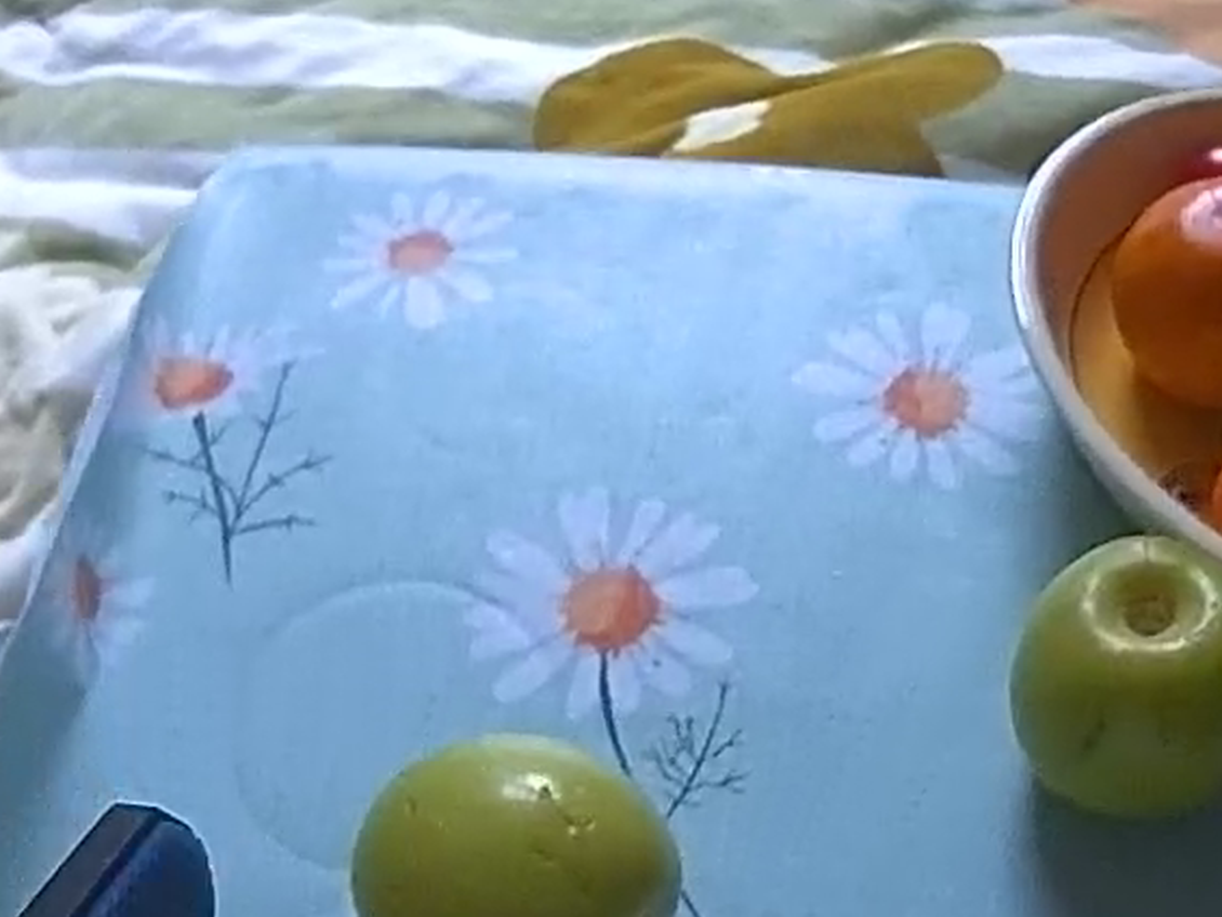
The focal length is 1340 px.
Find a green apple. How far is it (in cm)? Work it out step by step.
Location: (1151, 645)
Edges: (1146, 537), (1146, 816)
Apparent span = 816 - 537 = 279 px
Actual span ≈ 5.2 cm
Distance = focal length × actual span / apparent span = 1340 × 5.2 / 279 = 25.0 cm
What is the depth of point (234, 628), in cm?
27.7
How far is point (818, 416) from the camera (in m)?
0.327
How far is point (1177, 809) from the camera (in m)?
0.237
